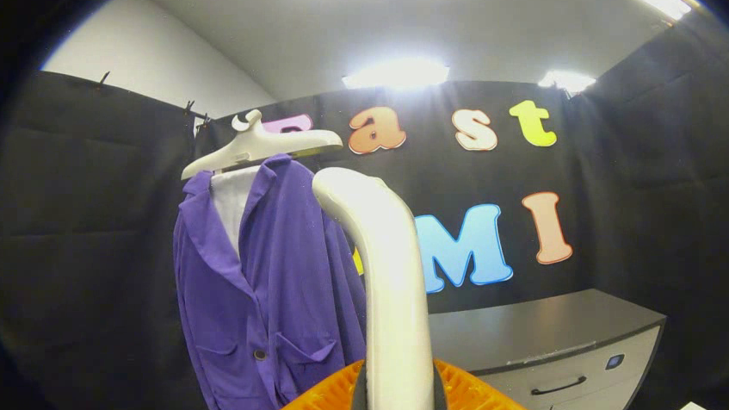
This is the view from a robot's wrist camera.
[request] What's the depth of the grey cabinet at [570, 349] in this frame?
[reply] 30.9 centimeters
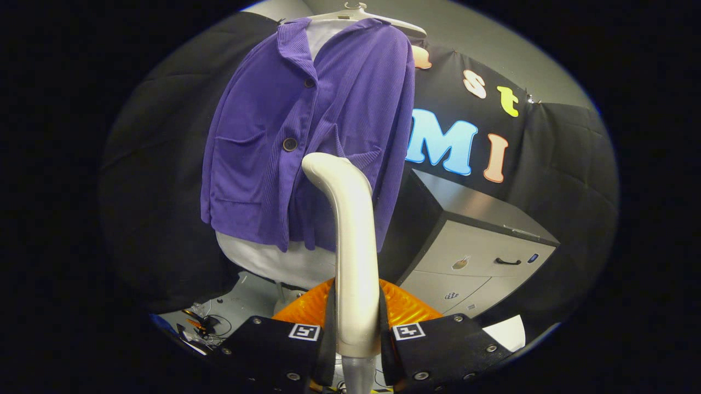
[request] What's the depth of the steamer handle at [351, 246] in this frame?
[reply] 12.2 centimeters
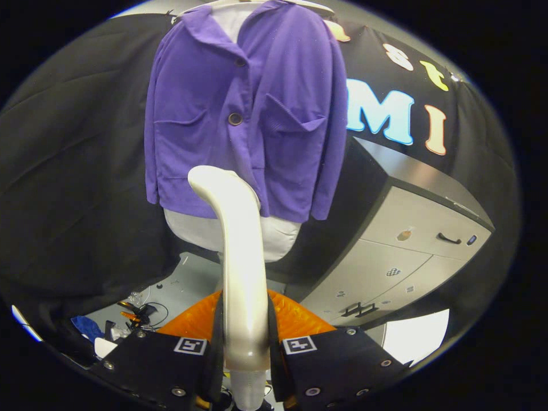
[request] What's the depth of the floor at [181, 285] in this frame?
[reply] 104.3 centimeters
